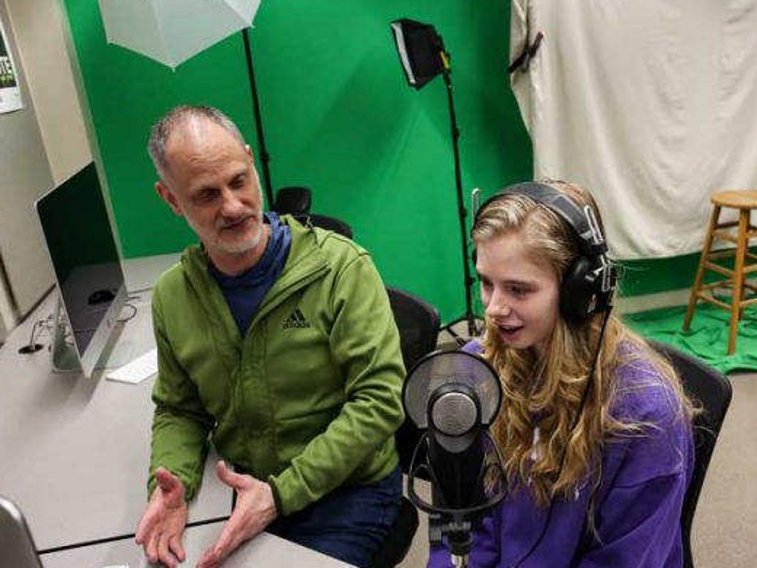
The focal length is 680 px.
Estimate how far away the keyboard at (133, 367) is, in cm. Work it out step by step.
Opposite edges: (106, 379), (157, 351)
Physical span ≈ 15.4 cm
Apparent span = √((157 − 106)² + (379 − 351)²) = 58 px
Distance = focal length × physical span ÷ apparent span = 680 × 15.4 ÷ 58 = 180.6 cm
